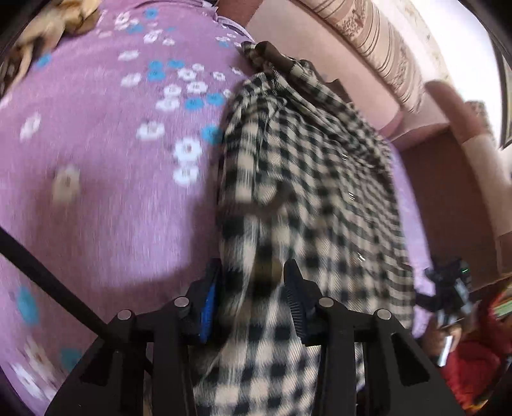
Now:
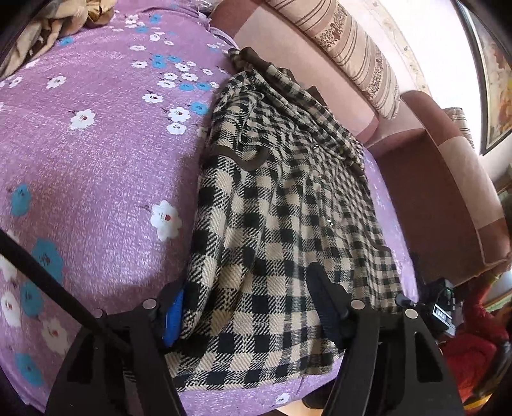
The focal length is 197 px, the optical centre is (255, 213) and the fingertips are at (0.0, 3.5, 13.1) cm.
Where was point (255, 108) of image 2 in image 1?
[277, 117]
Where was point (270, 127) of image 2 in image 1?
[294, 148]
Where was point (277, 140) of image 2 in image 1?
[301, 169]
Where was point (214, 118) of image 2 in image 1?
[226, 144]
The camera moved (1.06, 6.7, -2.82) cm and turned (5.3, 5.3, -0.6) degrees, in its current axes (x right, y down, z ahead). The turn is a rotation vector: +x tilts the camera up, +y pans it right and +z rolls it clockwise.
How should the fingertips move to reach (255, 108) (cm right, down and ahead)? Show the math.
In image 1: (277, 117)
Lens distortion: too large to triangulate
Depth by eye ≈ 26.4 cm
Right of the camera ≈ -0.1 cm
Down from the camera ≈ -15.7 cm
Offset = (right, down, depth) − fingertips = (-0.1, -15.7, 26.4) − (0.0, 3.5, 13.1) = (-0.1, -19.2, 13.3) cm
Would the fingertips close on that exact spot? no
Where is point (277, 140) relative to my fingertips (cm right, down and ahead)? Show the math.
In image 1: (301, 169)
Lens distortion: small
Without the rotation = (301, 169) rotated by (-5.3, -5.3, 0.6) degrees = (282, 189)
Disparity in y = 189 − 140 = 49 px
Pixels from centre = 189 − 213 = -24 px
Depth = (focal length × move down − pixels from centre × move ahead) ÷ disparity = (197 × 6.7 − (-24) × (-2.82)) ÷ 49 = (1319.9 − 67.68) ÷ 49 = 1252.22 ÷ 49 = 25.6 cm
Right of the camera ≈ 3.1 cm
Down from the camera ≈ -10.0 cm
Offset = (right, down, depth) − fingertips = (3.1, -10.0, 25.6) − (0.0, 3.5, 13.1) = (3.1, -13.5, 12.5) cm
Would the fingertips close on that exact spot? no
